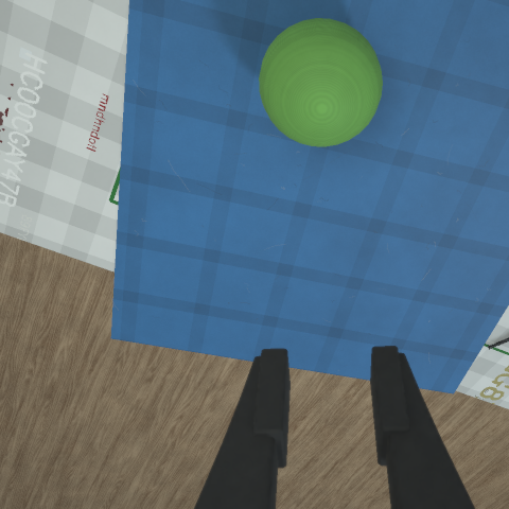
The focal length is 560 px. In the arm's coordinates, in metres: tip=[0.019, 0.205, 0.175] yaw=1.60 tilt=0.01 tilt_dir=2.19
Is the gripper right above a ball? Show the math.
Ball: at (320, 82)
Where the gripper would land: (320, 103)
Offset right in the image ≈ 0.000 m
Offset up in the image ≈ 0.008 m
Image right, in the arm's axes = (cos(yaw), sin(yaw)) = (cos(1.60), sin(1.60)) = (-0.029, 1.000)
Image up, in the arm's axes = (-sin(yaw), cos(yaw)) = (-1.000, -0.029)
Move = offset right * image right + offset up * image up = 0.000 * (-0.029, 1.000) + 0.008 * (-1.000, -0.029) = (-0.008, 0.000) m
Target = tip + move = (0.019, 0.205) + (-0.008, 0.000) = (0.011, 0.205) m
Length of the move = sqrt((-0.008)^2 + 0.000^2) = 0.008 m
Lined up (within 0.02 m)? 0.008 < 0.02, so yes
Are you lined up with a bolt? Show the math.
Bolt: at (502, 341)
Where the gripper would land: (320, 103)
Offset right in the image ≈ 0.126 m
Offset up in the image ≈ -0.204 m
Image right, in the arm's axes = (cos(yaw), sin(yaw)) = (cos(1.60), sin(1.60)) = (-0.029, 1.000)
Image up, in the arm's axes = (-sin(yaw), cos(yaw)) = (-1.000, -0.029)
Move = offset right * image right + offset up * image up = 0.126 * (-0.029, 1.000) + (-0.204) * (-1.000, -0.029) = (0.200, 0.132) m
Target = tip + move = (0.019, 0.205) + (0.200, 0.132) = (0.219, 0.337) m
Length of the move = sqrt(0.200^2 + 0.132^2) = 0.240 m
Lined up (within 0.02 m)? 0.240 >= 0.02, so no
